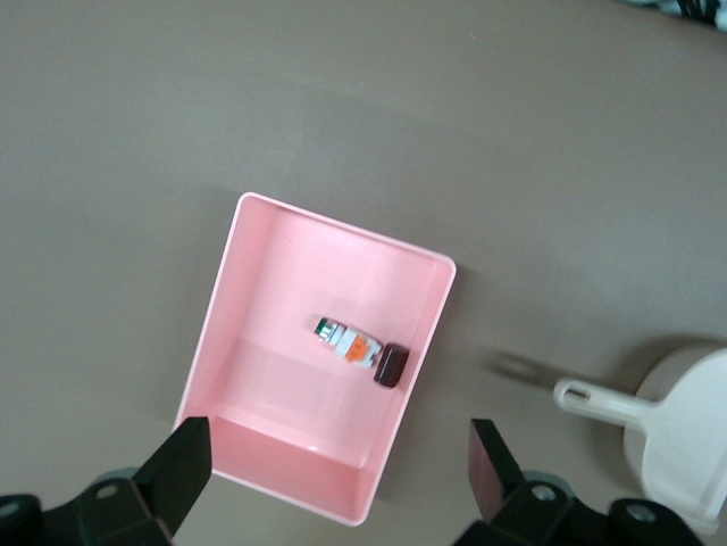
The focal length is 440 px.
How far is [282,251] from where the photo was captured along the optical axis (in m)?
0.570

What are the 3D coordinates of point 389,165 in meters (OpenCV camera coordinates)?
(0.027, -0.140, 0.551)

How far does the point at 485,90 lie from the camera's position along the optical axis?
1.745ft

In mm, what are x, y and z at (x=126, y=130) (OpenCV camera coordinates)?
(-315, -193, 573)

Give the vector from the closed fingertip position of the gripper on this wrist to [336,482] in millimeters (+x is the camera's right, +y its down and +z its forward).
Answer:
(-28, 196, 390)

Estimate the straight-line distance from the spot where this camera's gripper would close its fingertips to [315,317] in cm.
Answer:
41.7

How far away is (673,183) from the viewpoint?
1.724 ft

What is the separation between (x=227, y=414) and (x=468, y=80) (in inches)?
21.05

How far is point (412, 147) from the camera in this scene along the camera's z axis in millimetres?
546

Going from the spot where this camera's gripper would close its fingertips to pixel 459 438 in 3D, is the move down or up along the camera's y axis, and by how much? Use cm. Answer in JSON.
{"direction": "down", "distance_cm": 15.0}

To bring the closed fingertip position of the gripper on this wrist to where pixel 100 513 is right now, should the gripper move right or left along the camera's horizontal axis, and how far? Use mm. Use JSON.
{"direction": "left", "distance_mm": 49}

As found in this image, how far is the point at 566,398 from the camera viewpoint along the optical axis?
0.511 metres

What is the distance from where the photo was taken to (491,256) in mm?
552

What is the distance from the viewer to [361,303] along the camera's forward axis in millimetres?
570

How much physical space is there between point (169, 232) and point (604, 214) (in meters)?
0.555

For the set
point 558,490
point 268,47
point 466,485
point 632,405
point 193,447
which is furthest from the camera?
point 466,485

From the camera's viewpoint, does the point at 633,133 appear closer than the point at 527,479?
No

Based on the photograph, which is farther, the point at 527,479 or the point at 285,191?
the point at 285,191

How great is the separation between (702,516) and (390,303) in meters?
0.479

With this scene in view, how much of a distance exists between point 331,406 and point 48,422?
16.27 inches

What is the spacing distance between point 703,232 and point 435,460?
17.26 inches

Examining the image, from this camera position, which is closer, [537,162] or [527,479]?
[527,479]

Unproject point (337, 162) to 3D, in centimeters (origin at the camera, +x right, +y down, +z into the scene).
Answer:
(-3.7, -14.6, 55.5)

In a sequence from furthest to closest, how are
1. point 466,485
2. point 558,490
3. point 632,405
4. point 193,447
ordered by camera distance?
point 466,485, point 632,405, point 193,447, point 558,490

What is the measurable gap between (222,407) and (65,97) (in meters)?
0.461

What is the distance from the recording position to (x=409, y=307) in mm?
565

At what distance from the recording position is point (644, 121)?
52.1 cm
